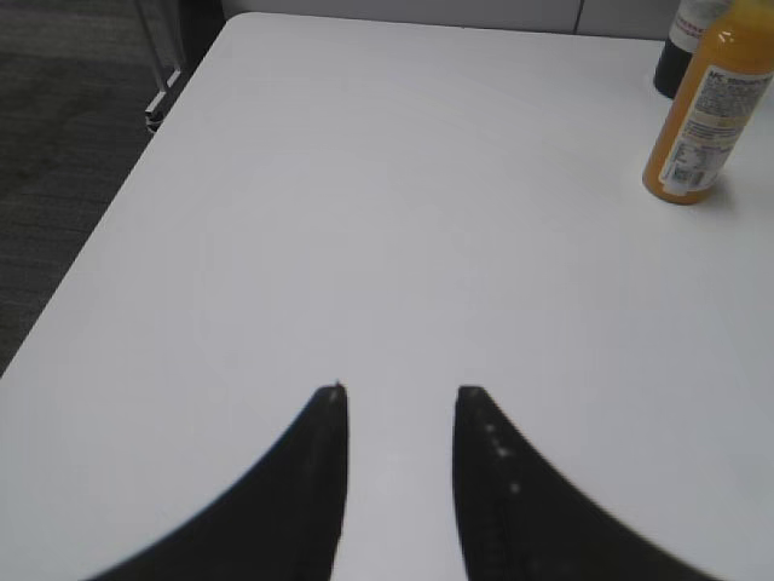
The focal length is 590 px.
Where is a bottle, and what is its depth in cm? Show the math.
Pixel: (729, 72)
Opposite edges: (683, 82), (750, 116)
Apparent size = sqrt((750 - 683)**2 + (116 - 82)**2) = 75 px
Actual size ~ 5.0 cm
Depth = focal length * actual size / apparent size = 590 * 5.0 / 75 = 39.3 cm
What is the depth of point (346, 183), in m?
0.518
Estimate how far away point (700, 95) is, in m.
0.417
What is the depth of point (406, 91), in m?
0.604
